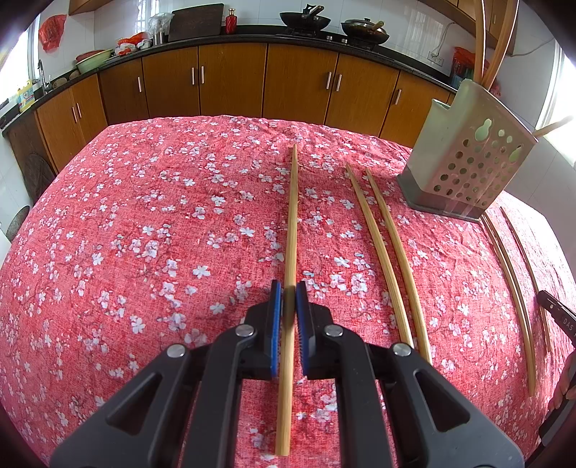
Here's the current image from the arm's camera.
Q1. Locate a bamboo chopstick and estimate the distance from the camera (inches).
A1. (292, 223), 6.4 inches

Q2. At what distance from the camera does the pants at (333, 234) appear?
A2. I don't see any pants in this image.

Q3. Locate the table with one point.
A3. (143, 201)

